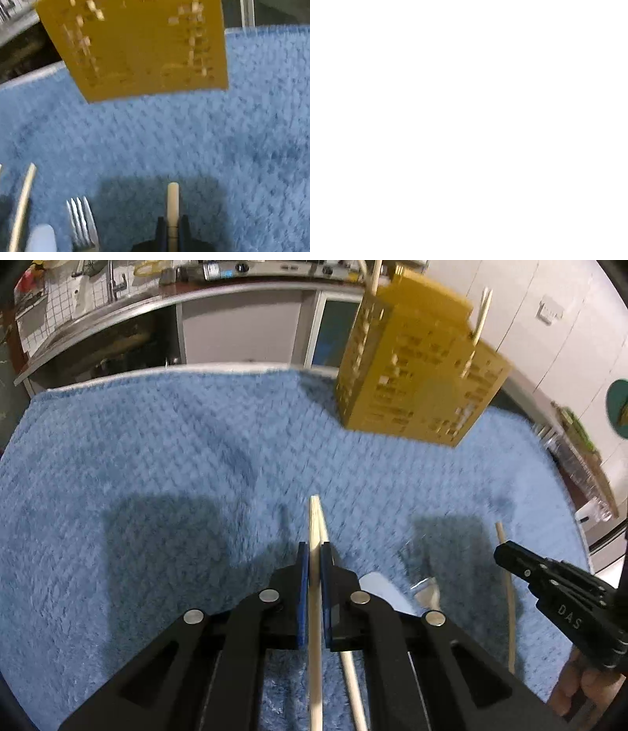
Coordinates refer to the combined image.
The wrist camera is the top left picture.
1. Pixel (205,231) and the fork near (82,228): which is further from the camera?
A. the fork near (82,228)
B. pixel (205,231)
A.
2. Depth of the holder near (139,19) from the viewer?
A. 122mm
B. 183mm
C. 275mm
B.
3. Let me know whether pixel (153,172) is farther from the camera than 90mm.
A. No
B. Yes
B.
